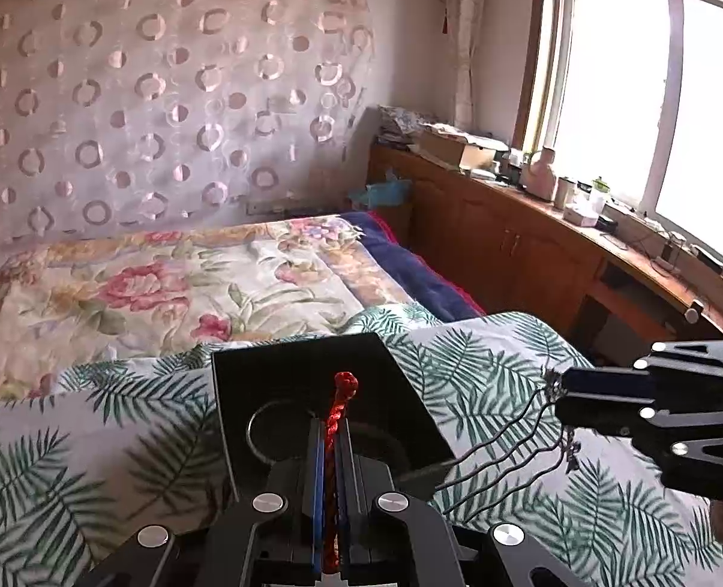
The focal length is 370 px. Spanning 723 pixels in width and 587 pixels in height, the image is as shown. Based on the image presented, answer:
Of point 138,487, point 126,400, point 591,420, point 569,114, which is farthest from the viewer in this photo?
point 569,114

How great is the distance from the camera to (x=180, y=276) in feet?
3.14

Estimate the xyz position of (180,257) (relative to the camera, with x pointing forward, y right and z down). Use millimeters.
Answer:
(1052, -559, -124)

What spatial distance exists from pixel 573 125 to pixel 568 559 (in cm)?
202.7

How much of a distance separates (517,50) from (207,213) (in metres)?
1.93

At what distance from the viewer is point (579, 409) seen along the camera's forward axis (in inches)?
5.94

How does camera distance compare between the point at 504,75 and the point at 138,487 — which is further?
the point at 504,75

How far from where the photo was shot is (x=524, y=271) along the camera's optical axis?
1.41 m

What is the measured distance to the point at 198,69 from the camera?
4.731 ft

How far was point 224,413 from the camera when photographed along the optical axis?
0.23 metres

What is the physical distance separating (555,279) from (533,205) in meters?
0.31

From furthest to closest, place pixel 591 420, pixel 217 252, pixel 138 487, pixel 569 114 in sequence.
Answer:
1. pixel 569 114
2. pixel 217 252
3. pixel 138 487
4. pixel 591 420

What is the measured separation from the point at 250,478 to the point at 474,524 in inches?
6.22

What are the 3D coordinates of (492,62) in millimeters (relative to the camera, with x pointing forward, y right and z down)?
(1702, 762, -1323)

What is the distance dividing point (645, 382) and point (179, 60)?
6.492ft

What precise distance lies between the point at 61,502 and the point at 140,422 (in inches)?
3.67

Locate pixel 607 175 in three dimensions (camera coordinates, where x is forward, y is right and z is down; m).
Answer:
(1.441, 1.198, -0.604)

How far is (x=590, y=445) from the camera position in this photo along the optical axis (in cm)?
28.4

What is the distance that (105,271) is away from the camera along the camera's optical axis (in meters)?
0.93

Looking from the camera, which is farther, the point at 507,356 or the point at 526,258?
the point at 526,258

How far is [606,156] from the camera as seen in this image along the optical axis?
1.43 m

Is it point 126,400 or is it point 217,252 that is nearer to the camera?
point 126,400

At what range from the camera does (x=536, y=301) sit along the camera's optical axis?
4.491 feet
